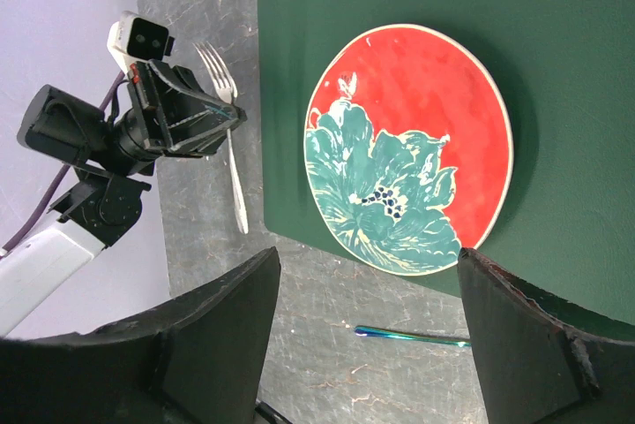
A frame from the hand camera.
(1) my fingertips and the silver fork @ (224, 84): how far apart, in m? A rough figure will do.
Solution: ~0.35 m
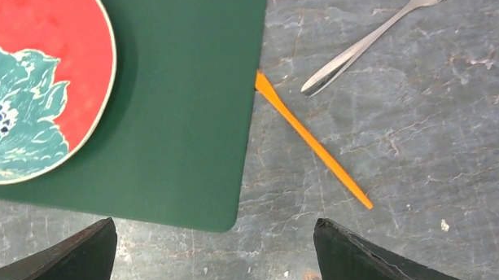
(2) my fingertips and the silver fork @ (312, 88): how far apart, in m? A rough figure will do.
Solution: ~0.22 m
